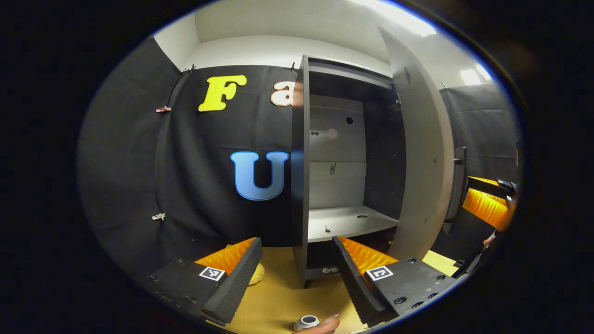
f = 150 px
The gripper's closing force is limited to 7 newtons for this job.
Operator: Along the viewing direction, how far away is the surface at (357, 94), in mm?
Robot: Somewhere near 564mm.
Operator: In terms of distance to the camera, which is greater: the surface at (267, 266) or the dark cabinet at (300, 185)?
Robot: The farther one is the surface at (267, 266).
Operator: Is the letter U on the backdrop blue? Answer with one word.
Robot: Yes
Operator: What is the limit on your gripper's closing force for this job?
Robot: 7 newtons
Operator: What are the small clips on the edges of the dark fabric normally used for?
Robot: They are normally used to hold fabric or other thin material in place.
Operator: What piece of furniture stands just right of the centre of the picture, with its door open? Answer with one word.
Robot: Cabinet
